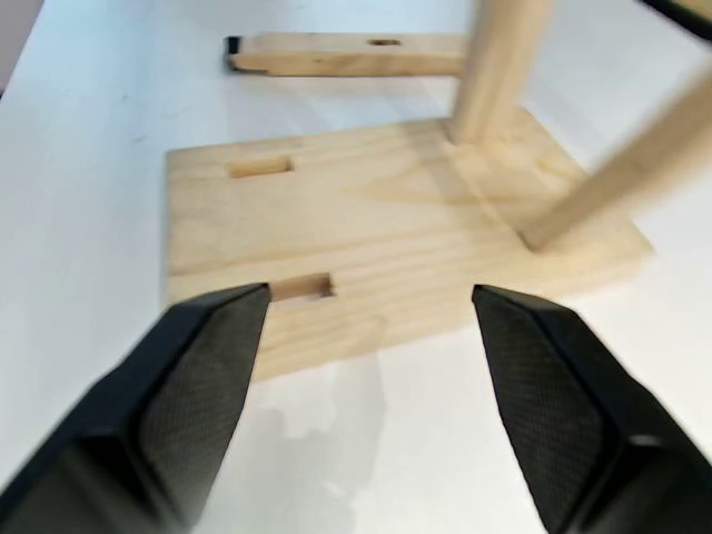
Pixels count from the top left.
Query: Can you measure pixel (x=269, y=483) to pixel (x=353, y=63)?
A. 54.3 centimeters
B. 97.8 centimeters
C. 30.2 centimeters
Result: C
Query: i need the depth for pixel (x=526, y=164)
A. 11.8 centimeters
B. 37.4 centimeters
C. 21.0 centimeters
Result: C
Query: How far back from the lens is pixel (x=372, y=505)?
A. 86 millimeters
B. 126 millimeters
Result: B
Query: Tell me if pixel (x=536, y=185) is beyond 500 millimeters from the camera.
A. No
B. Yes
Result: A
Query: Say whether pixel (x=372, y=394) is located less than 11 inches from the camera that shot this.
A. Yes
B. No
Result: A
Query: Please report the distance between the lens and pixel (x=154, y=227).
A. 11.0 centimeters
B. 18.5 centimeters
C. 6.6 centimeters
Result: B
